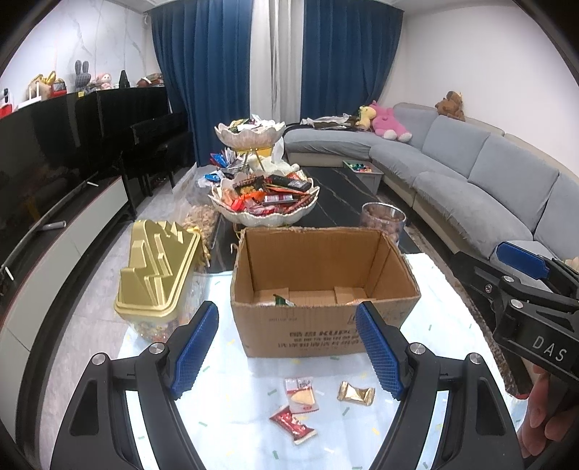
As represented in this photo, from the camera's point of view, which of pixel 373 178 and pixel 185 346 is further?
pixel 373 178

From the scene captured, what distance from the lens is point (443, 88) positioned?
1.447 m

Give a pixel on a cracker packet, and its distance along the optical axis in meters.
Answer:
(301,395), 0.271 meters

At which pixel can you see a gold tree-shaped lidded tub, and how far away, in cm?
(157,275), 29.7 cm

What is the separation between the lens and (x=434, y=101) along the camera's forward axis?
1.663 m

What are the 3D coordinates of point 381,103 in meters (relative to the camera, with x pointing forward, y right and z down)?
(2.266, 1.224, -1.844)

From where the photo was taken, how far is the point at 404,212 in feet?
4.895

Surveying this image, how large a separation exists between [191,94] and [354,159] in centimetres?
194.9

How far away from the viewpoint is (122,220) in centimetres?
137.5

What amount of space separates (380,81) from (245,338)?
120.75 inches

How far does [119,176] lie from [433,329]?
1.883 meters

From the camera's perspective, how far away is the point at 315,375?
30.3 cm

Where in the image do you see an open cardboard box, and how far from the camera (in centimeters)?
[324, 327], 26.2 centimeters

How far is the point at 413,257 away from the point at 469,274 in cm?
47.0

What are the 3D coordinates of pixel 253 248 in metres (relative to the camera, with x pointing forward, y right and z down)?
(0.366, -0.055, 0.005)

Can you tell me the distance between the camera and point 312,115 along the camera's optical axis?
2.315 m

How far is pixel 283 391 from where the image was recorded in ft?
0.928

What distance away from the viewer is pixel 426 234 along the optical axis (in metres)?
1.288

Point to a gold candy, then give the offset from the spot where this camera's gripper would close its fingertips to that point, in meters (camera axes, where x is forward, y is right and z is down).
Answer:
(355, 393), offset (0.137, 0.103, 0.186)

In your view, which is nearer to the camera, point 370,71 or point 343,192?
point 343,192

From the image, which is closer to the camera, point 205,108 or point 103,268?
point 103,268

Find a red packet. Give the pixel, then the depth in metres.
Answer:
(292, 428), 0.223 metres
